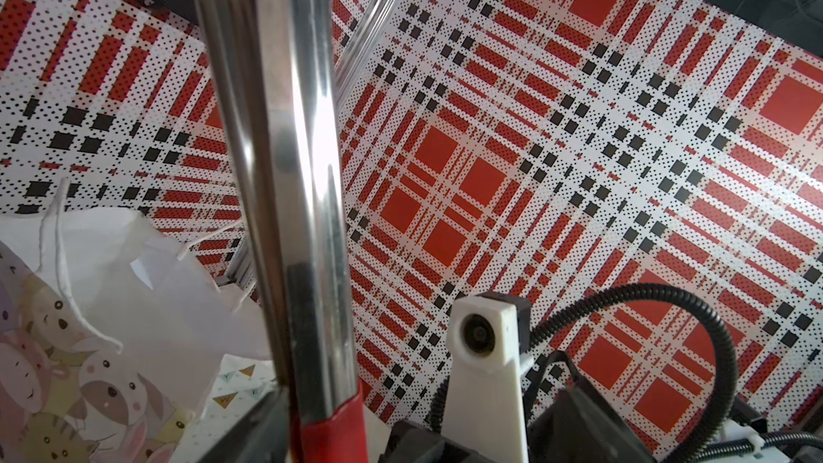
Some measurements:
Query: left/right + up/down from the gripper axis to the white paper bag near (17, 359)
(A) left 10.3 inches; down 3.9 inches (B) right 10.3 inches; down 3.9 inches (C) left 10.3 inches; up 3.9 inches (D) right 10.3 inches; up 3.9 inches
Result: (A) left 10.3 inches; down 3.9 inches
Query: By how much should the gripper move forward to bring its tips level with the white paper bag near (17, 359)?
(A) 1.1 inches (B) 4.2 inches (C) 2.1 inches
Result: (B) 4.2 inches
